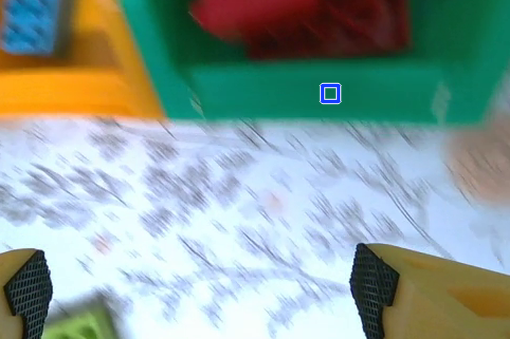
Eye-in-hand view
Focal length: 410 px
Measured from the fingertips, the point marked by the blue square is 85 mm away.
